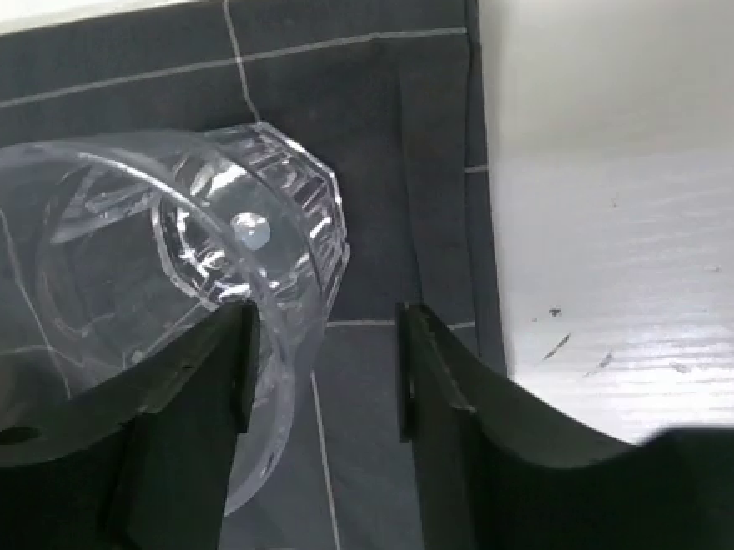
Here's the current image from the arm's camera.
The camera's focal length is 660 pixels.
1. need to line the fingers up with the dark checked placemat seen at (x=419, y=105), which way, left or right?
right
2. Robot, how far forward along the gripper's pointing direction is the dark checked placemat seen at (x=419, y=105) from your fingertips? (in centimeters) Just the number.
6.2
